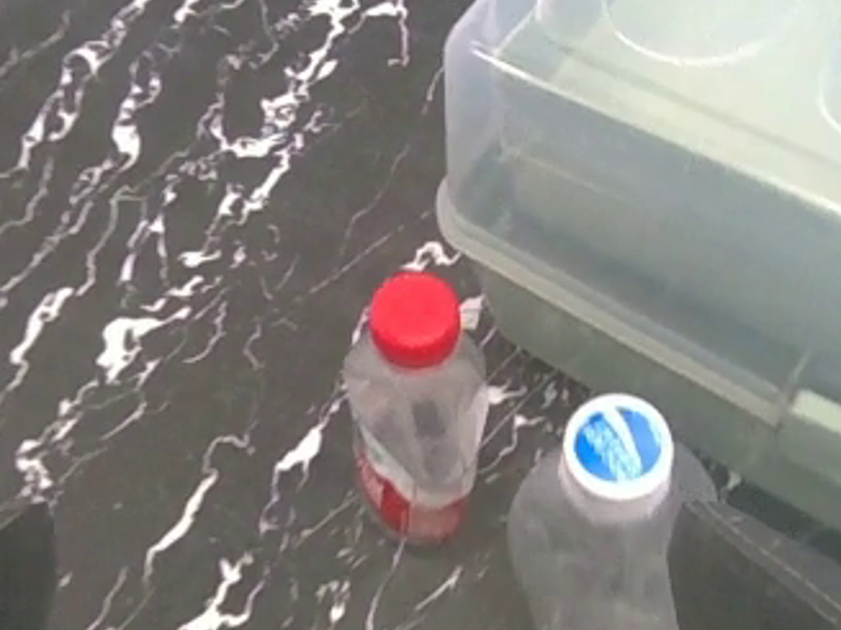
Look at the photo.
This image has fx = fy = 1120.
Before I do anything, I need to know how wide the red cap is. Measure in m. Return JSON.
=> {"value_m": 0.031}
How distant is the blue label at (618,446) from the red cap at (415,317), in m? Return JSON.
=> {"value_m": 0.103}
